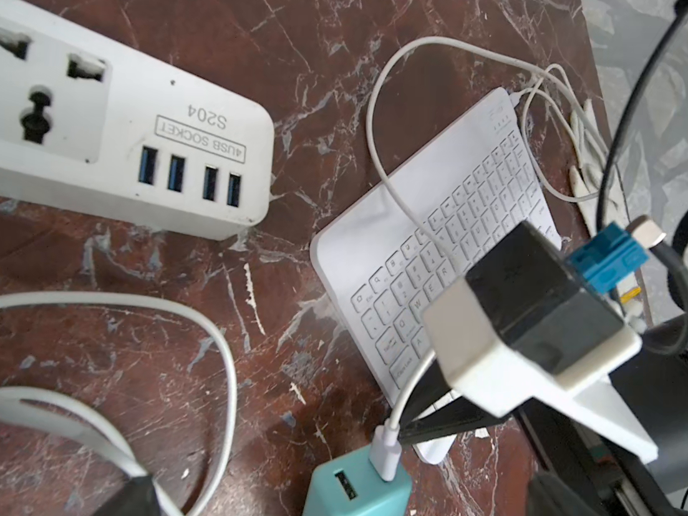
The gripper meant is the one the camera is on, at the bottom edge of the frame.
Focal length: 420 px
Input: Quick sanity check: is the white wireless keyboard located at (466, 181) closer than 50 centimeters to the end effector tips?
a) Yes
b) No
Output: a) Yes
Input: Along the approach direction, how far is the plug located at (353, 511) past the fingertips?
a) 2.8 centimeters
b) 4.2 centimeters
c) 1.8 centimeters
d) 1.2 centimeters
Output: b) 4.2 centimeters
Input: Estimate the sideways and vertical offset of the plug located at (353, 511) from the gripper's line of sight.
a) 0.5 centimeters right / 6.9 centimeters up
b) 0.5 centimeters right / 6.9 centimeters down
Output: b) 0.5 centimeters right / 6.9 centimeters down
